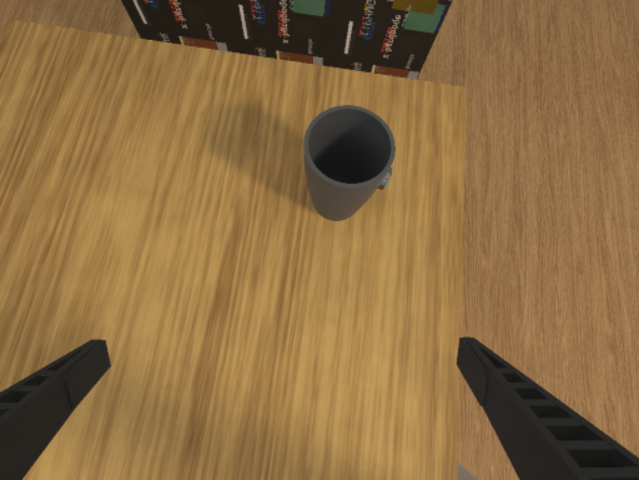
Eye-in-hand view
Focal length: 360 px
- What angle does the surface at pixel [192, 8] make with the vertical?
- 0°.
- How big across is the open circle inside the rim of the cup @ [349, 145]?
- 0.085 m.
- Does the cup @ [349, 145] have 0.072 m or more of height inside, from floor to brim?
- Yes.
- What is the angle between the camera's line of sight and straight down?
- 16°.
